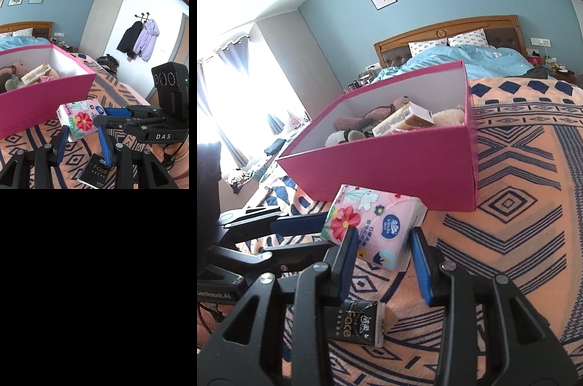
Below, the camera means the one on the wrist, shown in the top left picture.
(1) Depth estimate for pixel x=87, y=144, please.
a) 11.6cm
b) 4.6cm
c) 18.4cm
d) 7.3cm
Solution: c
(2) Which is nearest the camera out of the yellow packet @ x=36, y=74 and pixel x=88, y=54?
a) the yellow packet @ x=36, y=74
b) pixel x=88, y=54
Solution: a
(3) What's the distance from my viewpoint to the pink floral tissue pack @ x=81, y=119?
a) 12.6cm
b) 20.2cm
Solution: a
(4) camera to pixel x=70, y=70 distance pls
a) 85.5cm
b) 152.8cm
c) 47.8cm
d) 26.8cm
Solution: d
